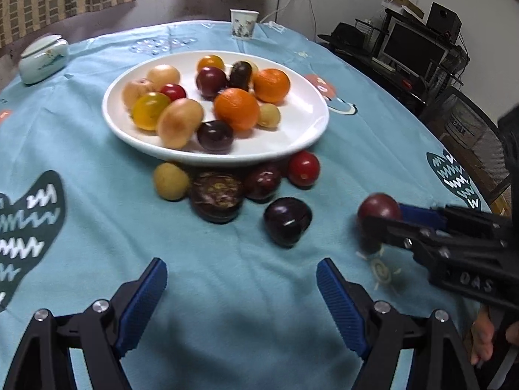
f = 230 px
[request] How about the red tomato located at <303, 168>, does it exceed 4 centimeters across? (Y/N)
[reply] N
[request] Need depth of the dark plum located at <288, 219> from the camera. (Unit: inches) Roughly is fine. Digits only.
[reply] 6
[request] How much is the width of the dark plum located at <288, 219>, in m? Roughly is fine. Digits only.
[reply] 0.03
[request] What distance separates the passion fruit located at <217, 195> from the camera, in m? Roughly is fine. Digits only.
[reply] 0.16
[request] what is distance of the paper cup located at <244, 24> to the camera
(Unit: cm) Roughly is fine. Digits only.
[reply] 45
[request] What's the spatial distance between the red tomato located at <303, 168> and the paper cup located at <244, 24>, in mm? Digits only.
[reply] 493
